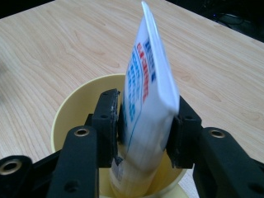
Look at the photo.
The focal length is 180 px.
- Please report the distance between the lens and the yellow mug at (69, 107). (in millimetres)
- around 123 mm
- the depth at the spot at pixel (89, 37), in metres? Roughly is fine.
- around 0.33 m
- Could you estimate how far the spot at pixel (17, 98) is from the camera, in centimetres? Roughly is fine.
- around 24 cm
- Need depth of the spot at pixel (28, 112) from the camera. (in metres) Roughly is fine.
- around 0.23 m
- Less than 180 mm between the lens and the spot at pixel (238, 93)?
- no
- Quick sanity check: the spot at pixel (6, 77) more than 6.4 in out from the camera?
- yes
